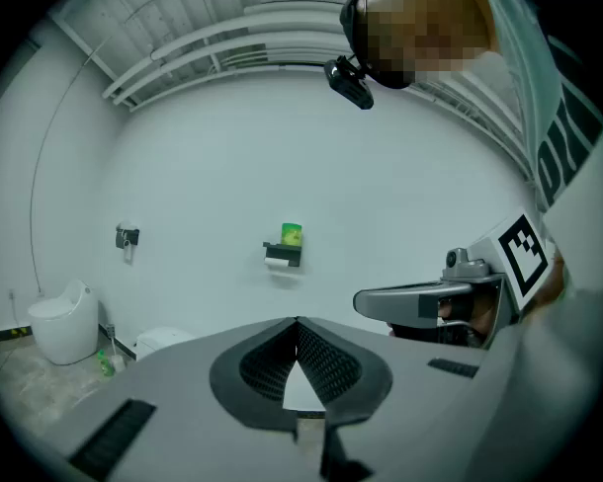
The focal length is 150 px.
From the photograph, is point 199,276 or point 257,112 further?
point 257,112

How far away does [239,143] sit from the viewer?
30.84 inches

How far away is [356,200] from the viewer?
2.417 ft

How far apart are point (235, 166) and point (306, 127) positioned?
48.8cm

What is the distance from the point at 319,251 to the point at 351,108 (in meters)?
0.997

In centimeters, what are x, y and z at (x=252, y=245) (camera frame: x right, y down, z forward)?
(-24.5, 2.2, 72.4)

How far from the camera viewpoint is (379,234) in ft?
2.359

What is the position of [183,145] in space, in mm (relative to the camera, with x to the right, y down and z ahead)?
(-846, -694, 796)

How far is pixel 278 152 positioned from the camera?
77.0cm

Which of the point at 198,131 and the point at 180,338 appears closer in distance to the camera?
the point at 180,338

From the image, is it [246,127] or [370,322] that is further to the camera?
[246,127]

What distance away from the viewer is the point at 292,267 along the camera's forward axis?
0.713m

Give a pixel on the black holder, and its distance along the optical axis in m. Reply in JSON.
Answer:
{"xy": [284, 254], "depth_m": 0.718}

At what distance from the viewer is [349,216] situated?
0.730 meters

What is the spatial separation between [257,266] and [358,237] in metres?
0.521

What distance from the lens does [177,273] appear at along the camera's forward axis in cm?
71.2

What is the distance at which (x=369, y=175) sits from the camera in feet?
2.455

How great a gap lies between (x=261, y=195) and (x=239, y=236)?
0.244 m
